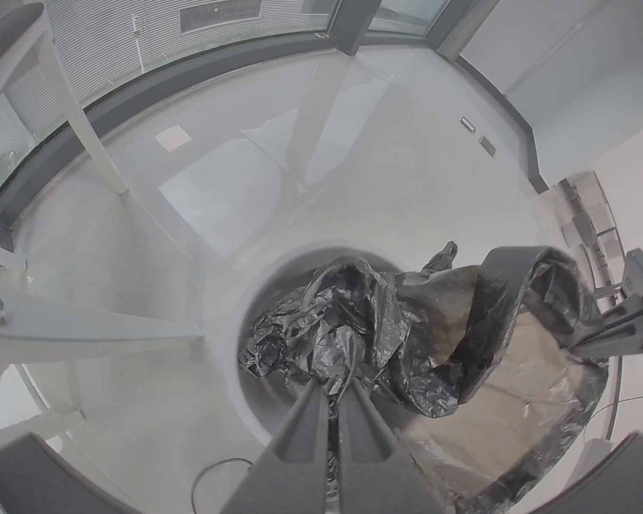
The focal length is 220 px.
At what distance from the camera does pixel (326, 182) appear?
52.6 cm
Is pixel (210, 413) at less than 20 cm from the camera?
no
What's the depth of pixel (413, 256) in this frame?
52.3 cm
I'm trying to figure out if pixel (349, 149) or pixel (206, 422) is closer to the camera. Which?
pixel (206, 422)
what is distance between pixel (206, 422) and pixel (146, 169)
55.2 cm
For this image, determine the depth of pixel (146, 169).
41.9 cm
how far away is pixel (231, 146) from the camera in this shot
49.3 cm
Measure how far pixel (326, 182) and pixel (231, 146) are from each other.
25.6 cm
